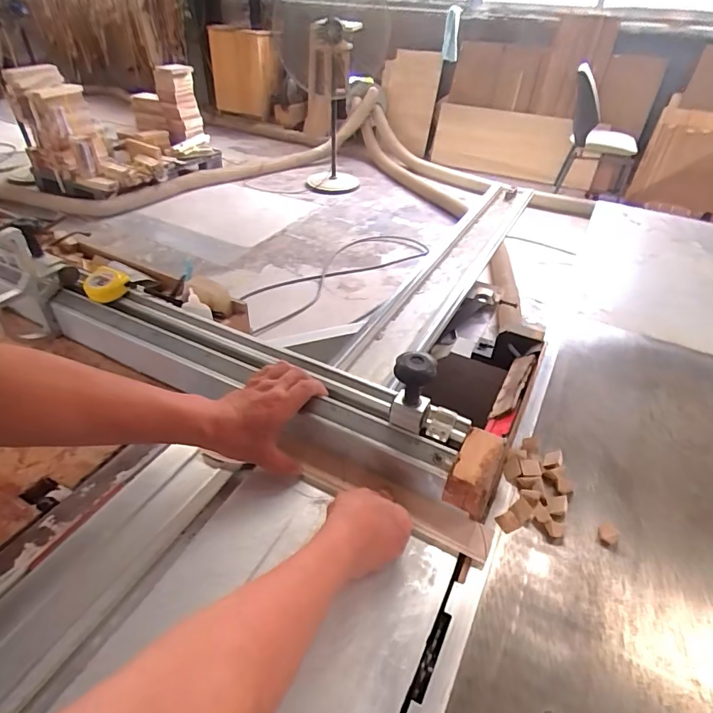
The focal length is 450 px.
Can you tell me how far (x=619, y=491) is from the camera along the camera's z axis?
576mm

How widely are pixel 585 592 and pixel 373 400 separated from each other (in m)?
0.30

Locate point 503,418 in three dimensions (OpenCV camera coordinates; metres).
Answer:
(0.235, 0.099, 0.728)

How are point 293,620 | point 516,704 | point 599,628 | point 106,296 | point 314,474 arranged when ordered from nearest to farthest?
point 293,620, point 516,704, point 599,628, point 314,474, point 106,296

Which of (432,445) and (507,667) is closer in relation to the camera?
(507,667)

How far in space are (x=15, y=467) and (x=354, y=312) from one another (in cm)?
196.5

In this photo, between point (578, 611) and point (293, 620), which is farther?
point (578, 611)

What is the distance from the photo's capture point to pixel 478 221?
4.904 ft

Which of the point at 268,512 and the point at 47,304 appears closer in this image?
the point at 268,512

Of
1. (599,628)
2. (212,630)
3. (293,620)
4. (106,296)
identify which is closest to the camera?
(212,630)

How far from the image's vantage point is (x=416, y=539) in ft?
1.67

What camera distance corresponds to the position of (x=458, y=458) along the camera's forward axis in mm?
510

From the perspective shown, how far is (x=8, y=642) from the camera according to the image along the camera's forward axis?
41.6 cm

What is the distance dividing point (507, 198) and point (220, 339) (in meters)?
1.38

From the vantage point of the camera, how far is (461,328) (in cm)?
131.5

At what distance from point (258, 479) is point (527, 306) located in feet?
7.41

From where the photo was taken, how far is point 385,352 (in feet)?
3.13

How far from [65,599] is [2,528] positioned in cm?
12.8

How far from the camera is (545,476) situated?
0.58 meters

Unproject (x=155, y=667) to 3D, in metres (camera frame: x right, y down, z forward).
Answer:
(-0.113, 0.174, 0.255)

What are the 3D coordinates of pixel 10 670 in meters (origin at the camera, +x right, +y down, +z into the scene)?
(-0.306, 0.278, 0.403)

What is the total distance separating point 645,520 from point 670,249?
2.877 ft

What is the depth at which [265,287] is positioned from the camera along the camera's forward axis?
2.60 metres
